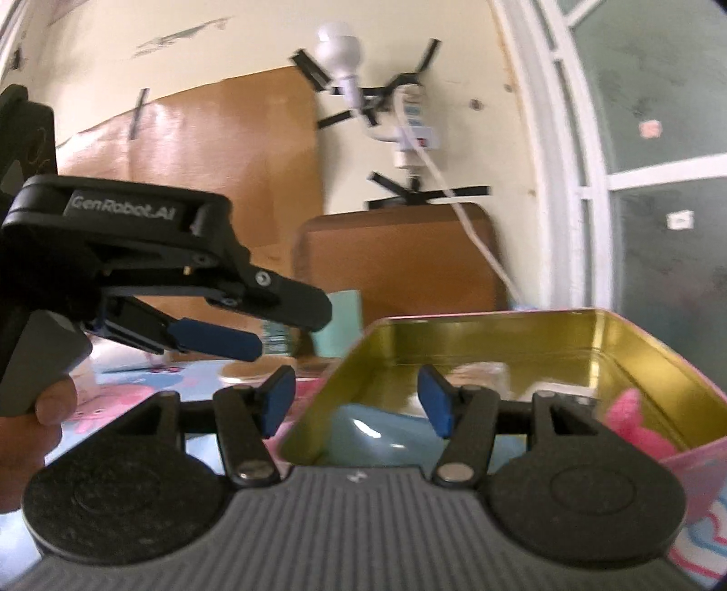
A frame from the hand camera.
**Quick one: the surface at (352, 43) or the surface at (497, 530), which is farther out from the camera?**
The surface at (352, 43).

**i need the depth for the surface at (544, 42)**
Roughly 0.435 m.

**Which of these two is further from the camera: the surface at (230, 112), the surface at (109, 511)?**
The surface at (230, 112).

